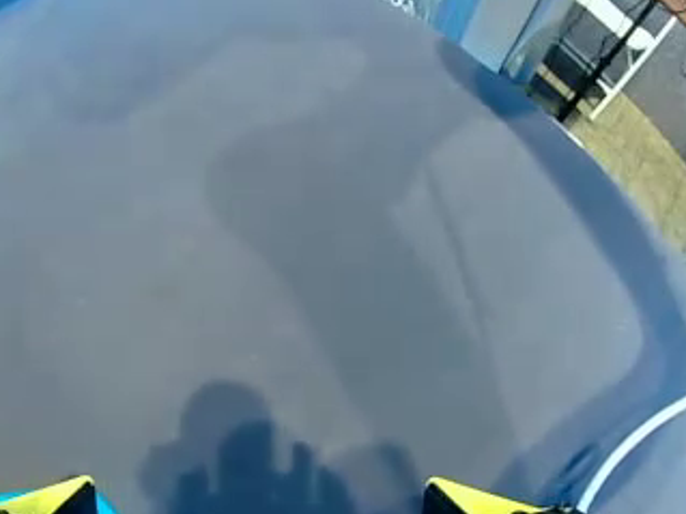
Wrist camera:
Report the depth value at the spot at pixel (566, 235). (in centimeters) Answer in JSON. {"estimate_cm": 46.2}
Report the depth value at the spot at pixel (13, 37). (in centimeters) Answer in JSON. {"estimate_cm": 45.5}
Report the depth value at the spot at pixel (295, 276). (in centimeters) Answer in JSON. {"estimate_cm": 38.4}
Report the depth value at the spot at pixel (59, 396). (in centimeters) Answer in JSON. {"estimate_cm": 30.3}
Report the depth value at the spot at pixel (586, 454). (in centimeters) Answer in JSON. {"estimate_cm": 37.0}
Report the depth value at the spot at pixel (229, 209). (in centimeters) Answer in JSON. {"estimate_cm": 39.7}
